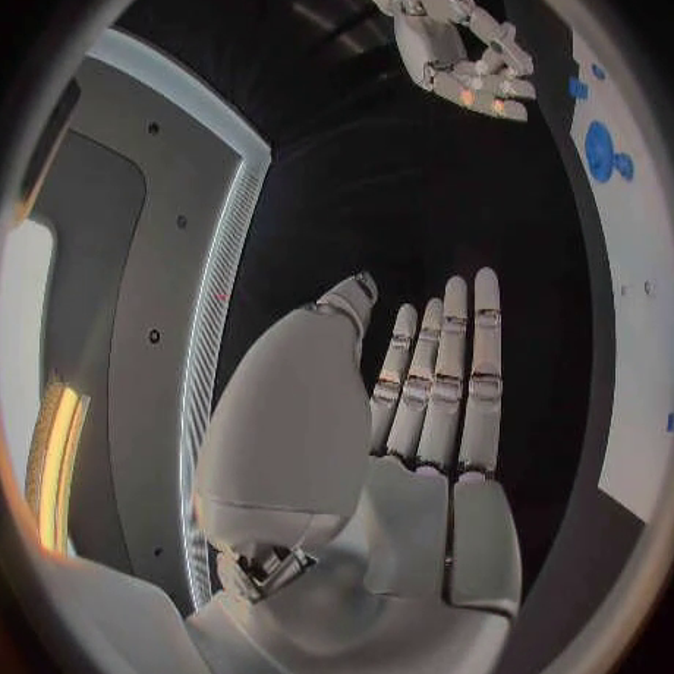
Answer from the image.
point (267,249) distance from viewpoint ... 0.993 m
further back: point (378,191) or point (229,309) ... point (229,309)
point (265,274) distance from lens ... 0.945 m
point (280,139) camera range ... 1.287 m
